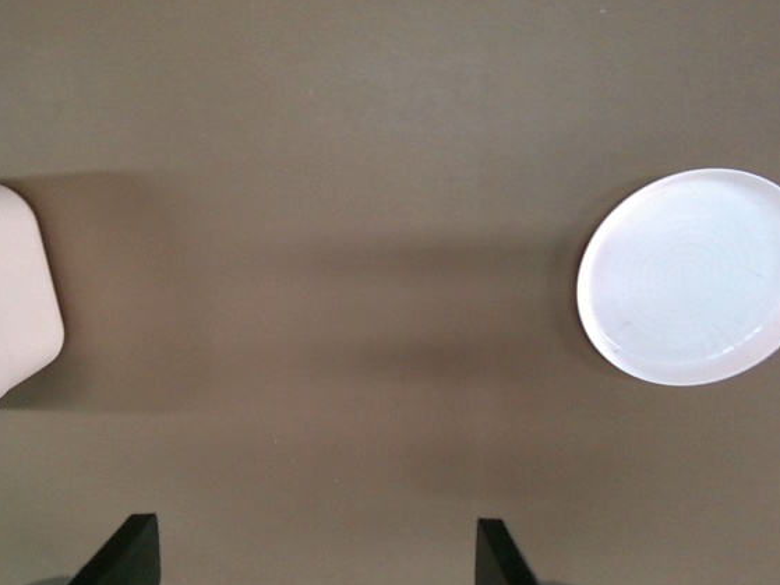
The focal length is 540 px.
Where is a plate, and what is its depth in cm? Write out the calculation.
Pixel: (691, 270)
Endpoints: (688, 172), (688, 384)
Apparent span = 384 - 172 = 212 px
Actual span ~ 18.4 cm
Depth = focal length * actual span / apparent span = 540 * 18.4 / 212 = 46.9 cm
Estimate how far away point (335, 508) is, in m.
0.600
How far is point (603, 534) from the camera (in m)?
0.554
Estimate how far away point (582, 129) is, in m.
0.444
